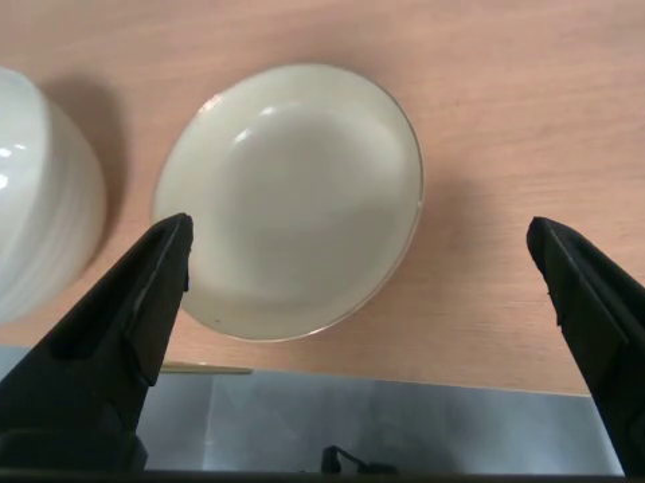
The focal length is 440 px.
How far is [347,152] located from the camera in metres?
0.241

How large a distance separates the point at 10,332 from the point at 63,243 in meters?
0.086

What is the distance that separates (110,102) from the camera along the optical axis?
33.2 cm

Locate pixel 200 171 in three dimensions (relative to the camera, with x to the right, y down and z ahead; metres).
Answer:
(-0.071, -0.041, 0.258)

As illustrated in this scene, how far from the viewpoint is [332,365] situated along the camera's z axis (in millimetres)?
207

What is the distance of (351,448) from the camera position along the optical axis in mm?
901

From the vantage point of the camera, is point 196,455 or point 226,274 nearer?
point 226,274

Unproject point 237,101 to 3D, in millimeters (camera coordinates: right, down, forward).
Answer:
(-49, -81, 255)

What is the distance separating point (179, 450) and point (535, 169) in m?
0.966

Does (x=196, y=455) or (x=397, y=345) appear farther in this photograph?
(x=196, y=455)

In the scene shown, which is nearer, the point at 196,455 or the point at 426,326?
the point at 426,326

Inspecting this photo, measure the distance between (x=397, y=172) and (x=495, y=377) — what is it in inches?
4.22

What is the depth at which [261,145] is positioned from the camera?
26.1cm

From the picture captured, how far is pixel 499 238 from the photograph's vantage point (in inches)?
7.70

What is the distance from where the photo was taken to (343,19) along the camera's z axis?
281 millimetres

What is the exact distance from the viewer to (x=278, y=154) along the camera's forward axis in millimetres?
254

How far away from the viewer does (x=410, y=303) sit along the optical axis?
7.94 inches

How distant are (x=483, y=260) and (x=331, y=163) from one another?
97 millimetres

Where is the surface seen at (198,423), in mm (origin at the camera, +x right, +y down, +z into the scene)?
(-279, 410, 988)

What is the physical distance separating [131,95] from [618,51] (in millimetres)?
311

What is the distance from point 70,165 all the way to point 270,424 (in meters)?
0.868
